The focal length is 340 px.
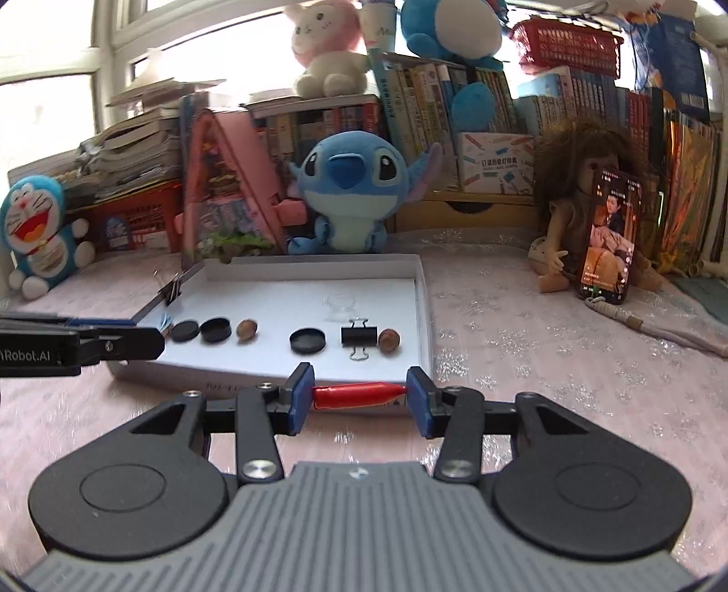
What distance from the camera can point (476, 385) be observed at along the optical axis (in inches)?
9.86

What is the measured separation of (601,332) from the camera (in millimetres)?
288

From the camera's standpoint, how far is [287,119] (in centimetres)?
50.2

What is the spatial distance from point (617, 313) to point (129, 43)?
1.197 meters

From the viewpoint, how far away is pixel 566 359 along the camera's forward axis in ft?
0.864

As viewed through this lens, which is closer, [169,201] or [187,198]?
[187,198]

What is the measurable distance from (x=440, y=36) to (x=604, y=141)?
30.5 centimetres

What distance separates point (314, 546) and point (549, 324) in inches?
13.45

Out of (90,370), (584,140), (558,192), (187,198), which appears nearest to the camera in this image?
(90,370)

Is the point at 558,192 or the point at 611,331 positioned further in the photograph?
the point at 558,192

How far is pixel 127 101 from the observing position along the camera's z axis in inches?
18.27

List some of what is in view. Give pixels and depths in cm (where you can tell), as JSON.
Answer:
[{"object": "phone", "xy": [601, 228], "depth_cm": 33.3}, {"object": "Stitch plush", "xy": [348, 191], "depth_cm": 39.9}, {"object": "Doraemon plush", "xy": [39, 232]}]

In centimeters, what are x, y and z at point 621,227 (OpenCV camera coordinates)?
(32.3, -7.8, 32.4)

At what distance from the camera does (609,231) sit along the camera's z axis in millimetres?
329

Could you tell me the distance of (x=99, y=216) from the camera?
55.2cm

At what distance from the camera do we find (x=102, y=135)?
1.506 feet

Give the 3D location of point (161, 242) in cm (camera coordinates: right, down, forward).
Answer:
(-38.0, -9.2, 56.3)

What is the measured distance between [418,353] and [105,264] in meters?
0.622
